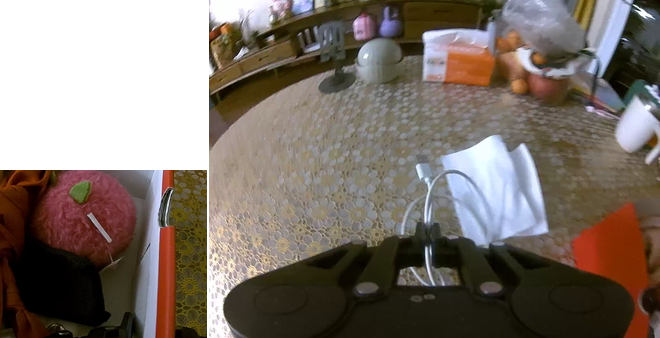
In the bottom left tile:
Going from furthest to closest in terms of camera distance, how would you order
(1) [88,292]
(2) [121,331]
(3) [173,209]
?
(3) [173,209] > (1) [88,292] > (2) [121,331]

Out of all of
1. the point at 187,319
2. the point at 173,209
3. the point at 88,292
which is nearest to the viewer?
the point at 88,292

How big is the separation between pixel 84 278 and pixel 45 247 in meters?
0.036

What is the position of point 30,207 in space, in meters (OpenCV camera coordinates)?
(-0.058, -0.036, 0.153)

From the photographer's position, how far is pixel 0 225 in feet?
0.430

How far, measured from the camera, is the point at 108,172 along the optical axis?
0.212 m

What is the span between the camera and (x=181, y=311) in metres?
0.191

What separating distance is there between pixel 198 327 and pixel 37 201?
0.188 metres

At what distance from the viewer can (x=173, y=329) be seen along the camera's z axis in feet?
0.248

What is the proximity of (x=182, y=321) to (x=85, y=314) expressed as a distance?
0.339 feet

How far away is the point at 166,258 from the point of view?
9.6cm

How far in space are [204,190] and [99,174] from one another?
0.187m

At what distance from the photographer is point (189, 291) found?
201mm

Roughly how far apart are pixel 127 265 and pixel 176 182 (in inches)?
6.13

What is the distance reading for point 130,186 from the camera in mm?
222

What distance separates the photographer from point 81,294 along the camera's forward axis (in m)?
0.141

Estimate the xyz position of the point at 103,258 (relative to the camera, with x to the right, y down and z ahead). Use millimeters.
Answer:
(0, 3, 148)

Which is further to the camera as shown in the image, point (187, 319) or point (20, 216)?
point (187, 319)

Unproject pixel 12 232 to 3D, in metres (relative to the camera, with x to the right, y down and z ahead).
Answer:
(-0.066, -0.016, 0.139)

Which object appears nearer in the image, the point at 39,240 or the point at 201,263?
the point at 39,240

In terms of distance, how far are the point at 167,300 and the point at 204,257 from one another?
161 millimetres

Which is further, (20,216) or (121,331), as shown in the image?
(20,216)

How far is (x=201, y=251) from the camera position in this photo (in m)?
0.224
